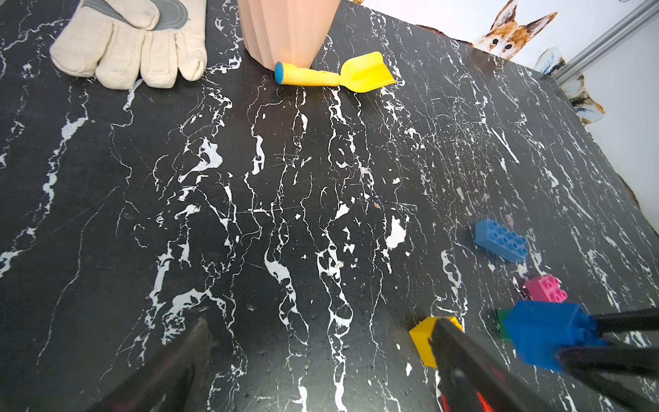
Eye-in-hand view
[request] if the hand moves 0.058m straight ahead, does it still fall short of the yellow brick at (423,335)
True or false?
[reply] true
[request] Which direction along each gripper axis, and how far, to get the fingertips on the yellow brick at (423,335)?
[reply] 101mm right, then 128mm down, then 86mm forward
